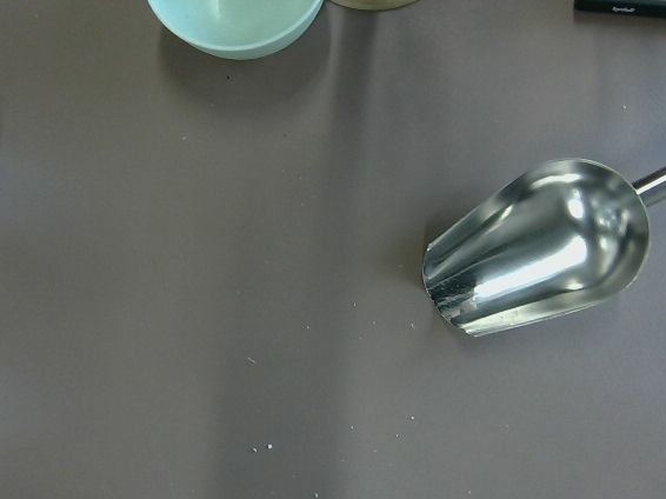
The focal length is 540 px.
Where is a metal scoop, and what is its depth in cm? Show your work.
Location: (538, 246)
Edge pixels: (551, 162), (598, 302)
Span in pixels = √((598 - 551)² + (302 - 162)²) = 148 px
Real span ≈ 9.6 cm
Distance = focal length · real span / span in pixels = 540 · 9.6 / 148 = 35.0 cm
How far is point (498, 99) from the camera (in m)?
0.408
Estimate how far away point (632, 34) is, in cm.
40.8
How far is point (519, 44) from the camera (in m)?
0.413
